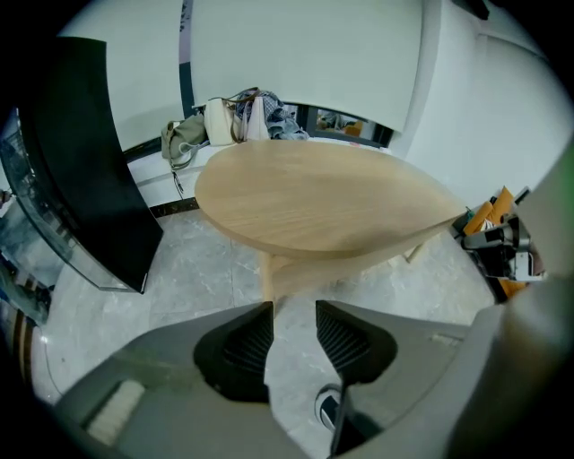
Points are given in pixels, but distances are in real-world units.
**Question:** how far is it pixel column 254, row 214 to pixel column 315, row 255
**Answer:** About 7.5 centimetres.

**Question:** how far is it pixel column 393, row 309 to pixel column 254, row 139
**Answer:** About 103.6 centimetres.

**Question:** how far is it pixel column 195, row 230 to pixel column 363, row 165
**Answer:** About 85.2 centimetres.

